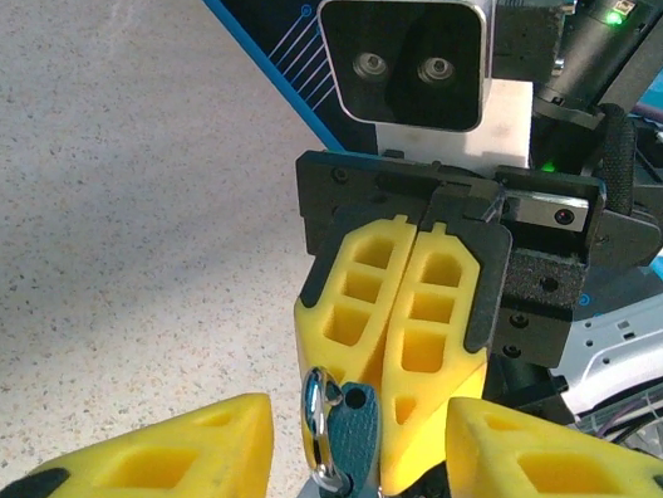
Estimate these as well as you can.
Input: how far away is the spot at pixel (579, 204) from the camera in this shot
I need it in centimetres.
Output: 15.0
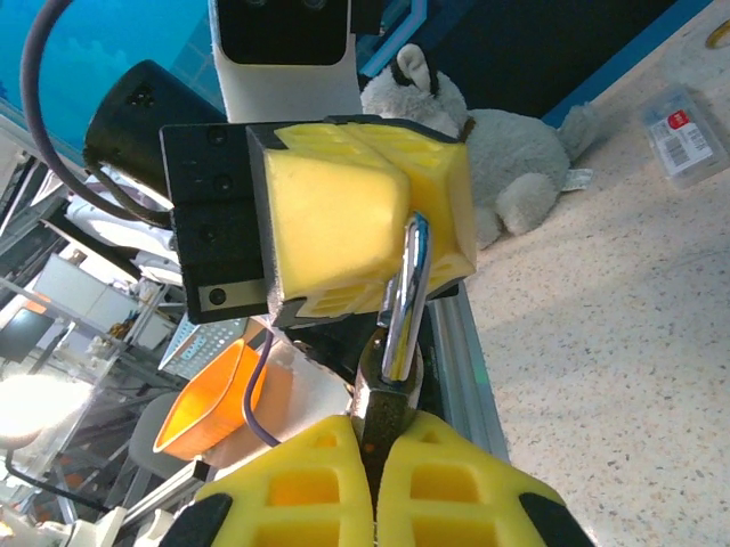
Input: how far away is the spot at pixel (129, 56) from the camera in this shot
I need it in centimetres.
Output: 58.1
